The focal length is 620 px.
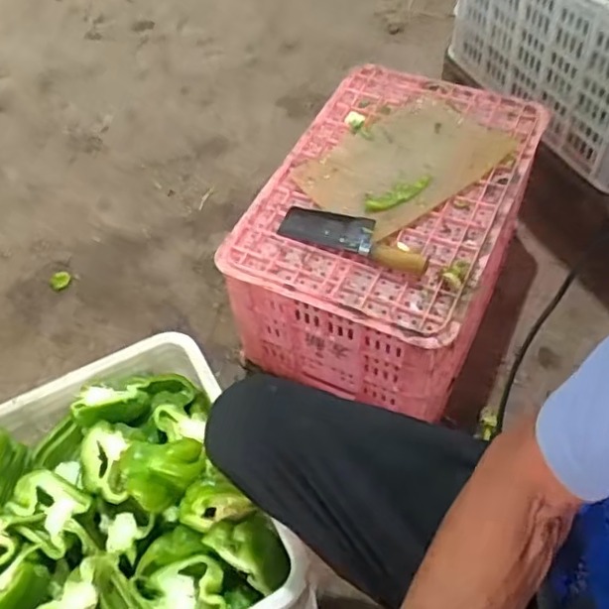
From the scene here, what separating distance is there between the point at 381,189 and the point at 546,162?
39.7 centimetres

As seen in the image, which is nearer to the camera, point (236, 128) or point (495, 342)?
point (495, 342)

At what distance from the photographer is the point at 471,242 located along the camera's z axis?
836mm

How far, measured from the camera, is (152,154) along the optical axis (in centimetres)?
140.1

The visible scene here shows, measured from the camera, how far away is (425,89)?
105.3 centimetres

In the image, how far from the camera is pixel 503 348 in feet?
3.47

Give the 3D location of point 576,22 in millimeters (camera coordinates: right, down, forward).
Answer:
(404, -419, 917)

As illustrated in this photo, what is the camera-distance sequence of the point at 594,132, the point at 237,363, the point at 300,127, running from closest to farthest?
the point at 594,132 → the point at 237,363 → the point at 300,127

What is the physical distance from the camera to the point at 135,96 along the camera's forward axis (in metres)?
1.53

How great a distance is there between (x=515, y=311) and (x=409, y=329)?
438mm

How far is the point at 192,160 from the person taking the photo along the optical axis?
1403 millimetres

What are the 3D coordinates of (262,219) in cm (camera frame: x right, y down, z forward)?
(-6.0, -12.2, 88.7)

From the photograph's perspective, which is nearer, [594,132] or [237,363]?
[594,132]

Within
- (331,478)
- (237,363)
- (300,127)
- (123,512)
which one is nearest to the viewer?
(331,478)

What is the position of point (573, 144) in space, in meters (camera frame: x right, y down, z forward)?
(0.448, -0.266, 1.028)

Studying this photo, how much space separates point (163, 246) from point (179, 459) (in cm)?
70.1

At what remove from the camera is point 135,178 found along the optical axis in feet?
4.51

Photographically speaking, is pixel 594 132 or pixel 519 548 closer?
pixel 519 548

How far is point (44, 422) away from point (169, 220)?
2.137ft

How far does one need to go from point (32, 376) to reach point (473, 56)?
41.21 inches

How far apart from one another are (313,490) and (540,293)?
30.08 inches

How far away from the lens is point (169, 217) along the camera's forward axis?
133.0 centimetres

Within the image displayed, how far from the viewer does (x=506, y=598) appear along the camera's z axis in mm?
387
